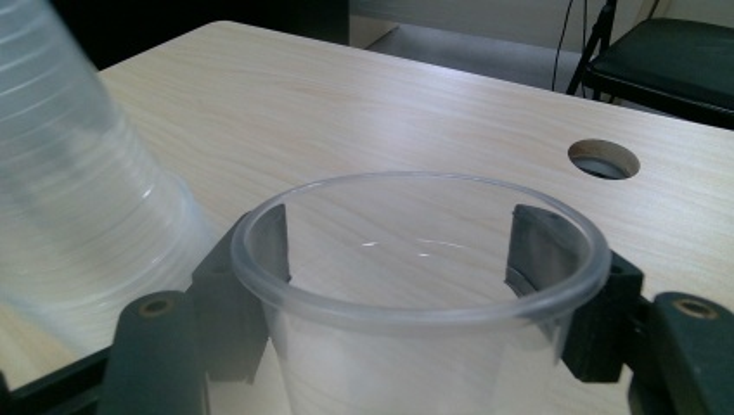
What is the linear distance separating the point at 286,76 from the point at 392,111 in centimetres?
14.2

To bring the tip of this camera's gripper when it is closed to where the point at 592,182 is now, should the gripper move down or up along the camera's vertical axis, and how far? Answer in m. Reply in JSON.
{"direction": "up", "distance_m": 0.024}

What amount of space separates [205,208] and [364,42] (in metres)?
1.99

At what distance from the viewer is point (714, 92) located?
764 mm

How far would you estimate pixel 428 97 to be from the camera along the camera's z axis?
370 millimetres

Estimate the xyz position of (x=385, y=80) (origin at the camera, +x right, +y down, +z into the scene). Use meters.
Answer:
(0.020, -0.135, 0.400)

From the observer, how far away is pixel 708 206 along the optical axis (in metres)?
0.25

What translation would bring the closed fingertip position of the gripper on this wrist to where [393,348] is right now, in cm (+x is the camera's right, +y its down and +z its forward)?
(-0.4, 1.8, -4.8)

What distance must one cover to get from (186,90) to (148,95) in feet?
0.14

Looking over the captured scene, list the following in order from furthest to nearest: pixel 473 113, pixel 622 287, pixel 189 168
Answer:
pixel 473 113 > pixel 189 168 > pixel 622 287

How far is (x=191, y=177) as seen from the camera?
0.30 meters

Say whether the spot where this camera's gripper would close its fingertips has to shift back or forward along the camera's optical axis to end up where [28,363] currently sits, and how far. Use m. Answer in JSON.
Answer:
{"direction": "forward", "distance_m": 0.090}

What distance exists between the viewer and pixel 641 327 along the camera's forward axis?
0.235ft

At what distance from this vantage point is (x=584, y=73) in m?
0.89

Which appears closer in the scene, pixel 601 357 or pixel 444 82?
pixel 601 357

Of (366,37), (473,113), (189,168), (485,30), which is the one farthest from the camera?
(366,37)

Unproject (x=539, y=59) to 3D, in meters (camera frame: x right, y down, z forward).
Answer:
(0.724, -0.618, 1.567)

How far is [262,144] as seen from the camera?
1.086ft

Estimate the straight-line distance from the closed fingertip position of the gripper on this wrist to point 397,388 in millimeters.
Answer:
52

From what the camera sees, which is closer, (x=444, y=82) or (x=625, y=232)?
(x=625, y=232)

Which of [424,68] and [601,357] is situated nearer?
[601,357]

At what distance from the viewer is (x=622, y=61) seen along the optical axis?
87.3cm

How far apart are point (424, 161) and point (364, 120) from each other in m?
0.08

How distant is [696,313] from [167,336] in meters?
0.09

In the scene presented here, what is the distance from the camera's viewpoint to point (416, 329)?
62mm

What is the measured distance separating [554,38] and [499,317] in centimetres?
165.2

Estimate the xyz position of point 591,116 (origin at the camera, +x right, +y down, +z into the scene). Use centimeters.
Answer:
(19.8, -8.0, 33.0)
